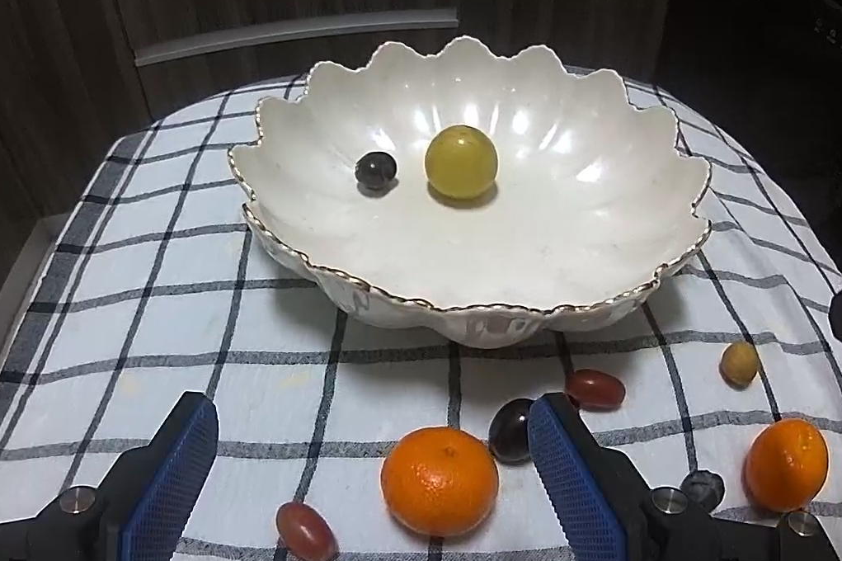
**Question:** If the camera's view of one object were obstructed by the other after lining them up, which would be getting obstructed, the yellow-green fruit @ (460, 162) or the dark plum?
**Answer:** the yellow-green fruit

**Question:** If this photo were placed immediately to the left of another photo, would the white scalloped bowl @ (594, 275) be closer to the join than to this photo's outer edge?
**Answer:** yes

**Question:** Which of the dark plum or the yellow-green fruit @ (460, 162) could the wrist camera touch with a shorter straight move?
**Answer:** the dark plum

